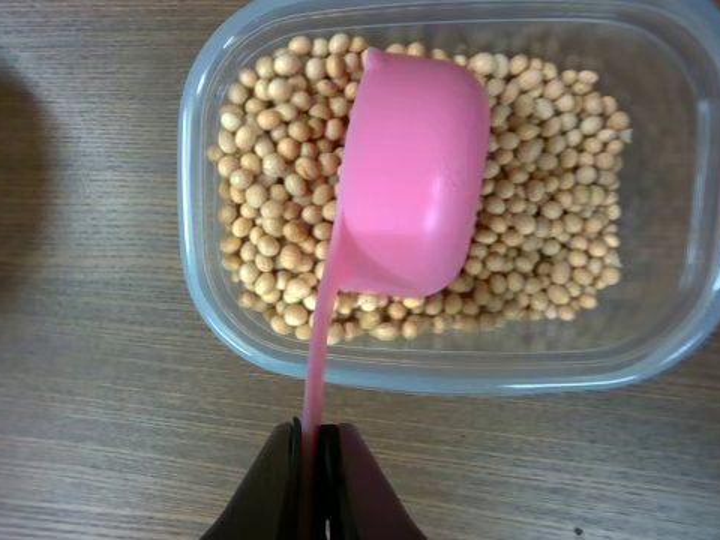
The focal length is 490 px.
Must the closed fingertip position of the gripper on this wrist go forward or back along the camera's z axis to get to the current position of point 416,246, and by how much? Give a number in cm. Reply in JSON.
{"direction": "forward", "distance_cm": 2.6}

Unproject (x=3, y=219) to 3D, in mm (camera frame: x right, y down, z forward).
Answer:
(-172, -24, 219)

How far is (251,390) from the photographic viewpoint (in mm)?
226

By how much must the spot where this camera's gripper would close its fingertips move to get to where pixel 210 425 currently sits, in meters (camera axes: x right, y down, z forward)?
(-0.063, 0.040, 0.134)

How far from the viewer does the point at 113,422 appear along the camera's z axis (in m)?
0.23

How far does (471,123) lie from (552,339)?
0.272ft

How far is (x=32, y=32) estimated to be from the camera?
0.684ft

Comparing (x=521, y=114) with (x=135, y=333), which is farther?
(x=135, y=333)

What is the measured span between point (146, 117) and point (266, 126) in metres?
0.10

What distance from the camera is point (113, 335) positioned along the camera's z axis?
0.735 feet

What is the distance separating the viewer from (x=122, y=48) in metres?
0.21

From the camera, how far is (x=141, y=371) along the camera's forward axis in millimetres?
226

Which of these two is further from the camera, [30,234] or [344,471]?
[30,234]

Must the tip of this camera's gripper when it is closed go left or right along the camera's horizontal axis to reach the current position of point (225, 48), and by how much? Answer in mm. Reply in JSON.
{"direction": "left", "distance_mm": 30}

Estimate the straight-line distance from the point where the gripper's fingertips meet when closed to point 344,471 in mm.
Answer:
24

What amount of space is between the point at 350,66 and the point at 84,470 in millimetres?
228

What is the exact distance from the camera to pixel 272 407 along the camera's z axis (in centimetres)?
22.6

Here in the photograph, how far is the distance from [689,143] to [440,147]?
0.283 ft

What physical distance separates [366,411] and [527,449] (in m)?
0.07

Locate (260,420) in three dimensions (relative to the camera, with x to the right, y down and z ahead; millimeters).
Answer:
(-48, 72, 227)

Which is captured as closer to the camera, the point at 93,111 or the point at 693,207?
the point at 693,207

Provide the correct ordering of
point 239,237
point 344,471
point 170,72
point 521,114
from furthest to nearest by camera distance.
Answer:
point 170,72 > point 521,114 > point 239,237 > point 344,471

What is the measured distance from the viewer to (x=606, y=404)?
223mm

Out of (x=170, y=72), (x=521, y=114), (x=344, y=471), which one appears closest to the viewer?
(x=344, y=471)

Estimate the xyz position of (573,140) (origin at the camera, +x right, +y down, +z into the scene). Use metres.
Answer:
(0.074, -0.045, 0.176)

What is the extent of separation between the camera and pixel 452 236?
0.12 meters

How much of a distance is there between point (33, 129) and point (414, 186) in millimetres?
198
